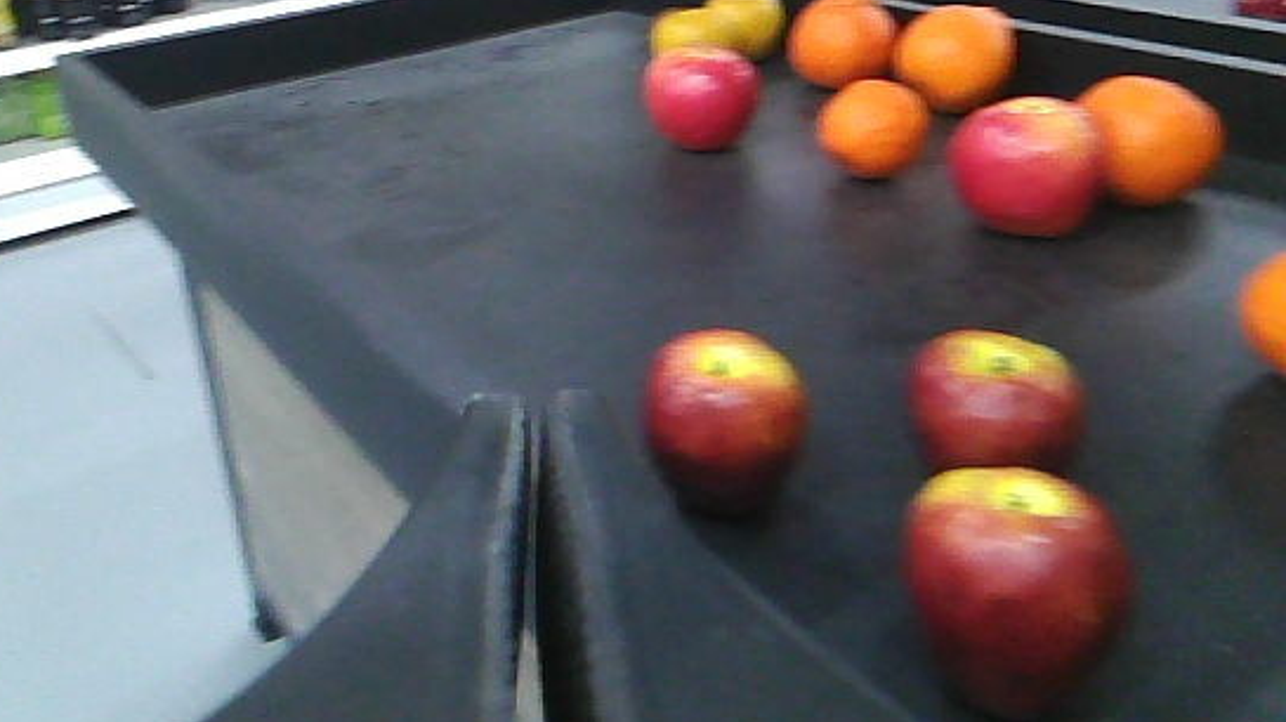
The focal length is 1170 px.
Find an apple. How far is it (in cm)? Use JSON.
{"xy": [1015, 558], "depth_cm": 40.8}
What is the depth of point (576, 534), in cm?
9.0
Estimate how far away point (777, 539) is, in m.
0.535
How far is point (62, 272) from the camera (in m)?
2.565
